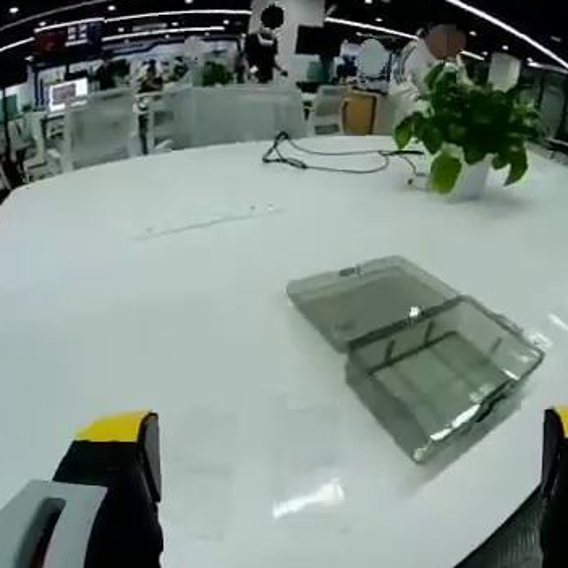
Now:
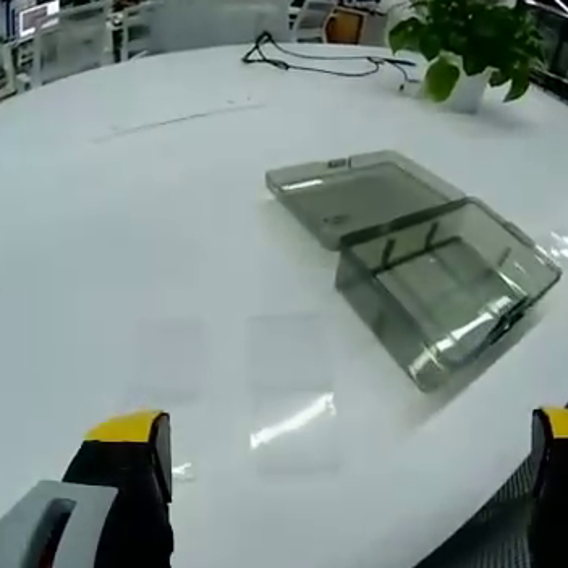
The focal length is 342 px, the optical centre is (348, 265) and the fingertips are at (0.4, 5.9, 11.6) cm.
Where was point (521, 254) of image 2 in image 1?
[510, 343]
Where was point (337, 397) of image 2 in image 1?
[344, 472]
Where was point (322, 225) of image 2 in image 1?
[333, 331]
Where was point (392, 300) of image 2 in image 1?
[389, 395]
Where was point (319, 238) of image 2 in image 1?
[330, 342]
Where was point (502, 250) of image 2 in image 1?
[494, 340]
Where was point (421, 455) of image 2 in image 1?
[416, 517]
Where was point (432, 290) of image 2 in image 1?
[431, 381]
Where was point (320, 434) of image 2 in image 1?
[329, 502]
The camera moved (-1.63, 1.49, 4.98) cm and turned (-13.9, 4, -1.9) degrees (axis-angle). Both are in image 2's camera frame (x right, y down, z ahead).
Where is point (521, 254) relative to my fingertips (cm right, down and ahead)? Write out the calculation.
Same point in image 1: (510, 343)
Lens distortion: noticeable, but triangulation still works here
Without the rotation = (510, 343) rotated by (13.9, -4, 1.9) degrees = (477, 262)
Disparity in x = 477 - 521 = -44 px
Pixels from centre = 477 - 348 = 129 px
Depth = (focal length * move right - pixels from centre * move ahead) / disparity = (342 * (-1.63) - 129 * 4.98) / (-44) = (-557.46 - 642.42) / (-44) = -1199.88 / (-44) = 27.3 cm
Right of the camera ~ 15.2 cm
Down from the camera ~ -0.9 cm
From the fingertips = (right, down, depth) - fingertips = (15.2, -0.9, 27.3) - (0.4, 5.9, 11.6) = (14.8, -6.8, 15.7) cm
Between the fingers? no
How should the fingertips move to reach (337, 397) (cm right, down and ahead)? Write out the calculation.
Same point in image 1: (344, 472)
Lens distortion: too large to triangulate
Depth ~ 19.7 cm
Right of the camera ~ -0.7 cm
Down from the camera ~ 8.0 cm
From the fingertips = (right, down, depth) - fingertips = (-0.7, 8.0, 19.7) - (0.4, 5.9, 11.6) = (-1.1, 2.1, 8.1) cm
Between the fingers? no
